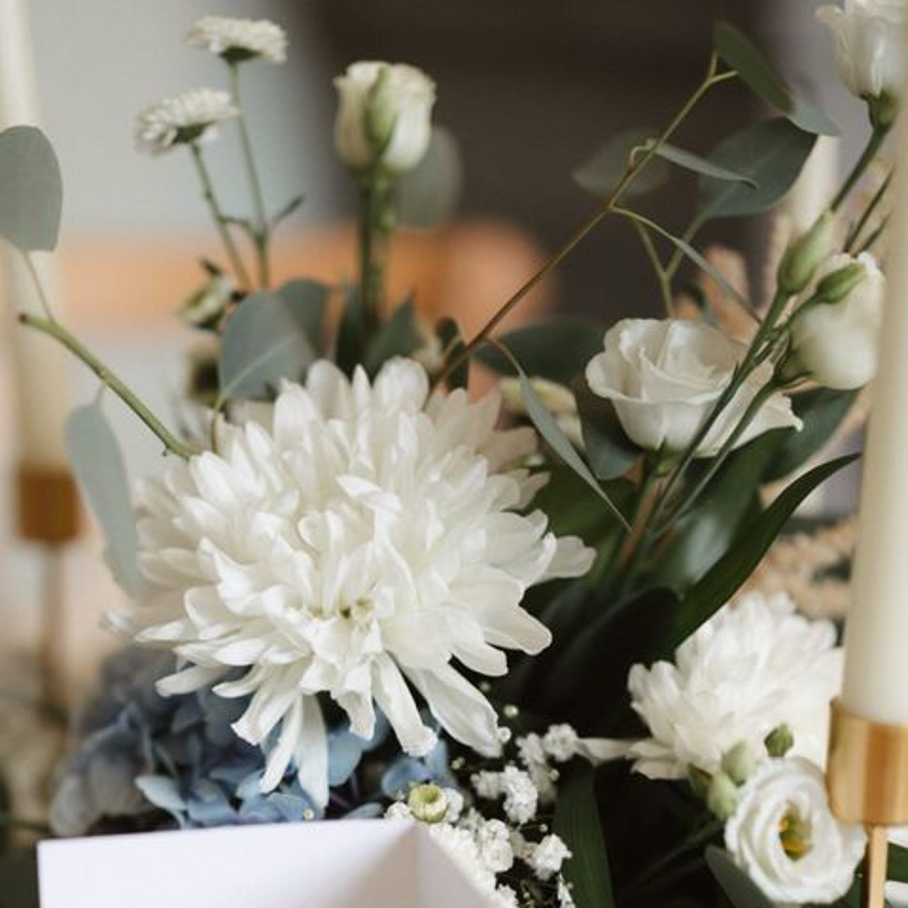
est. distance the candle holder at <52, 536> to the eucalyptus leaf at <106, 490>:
24.6 cm
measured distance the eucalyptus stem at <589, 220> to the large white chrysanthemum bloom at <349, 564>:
12.1 cm
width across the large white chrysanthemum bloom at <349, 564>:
11.4 cm
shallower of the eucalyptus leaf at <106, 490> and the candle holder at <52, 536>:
The eucalyptus leaf
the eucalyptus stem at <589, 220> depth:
59.6 cm
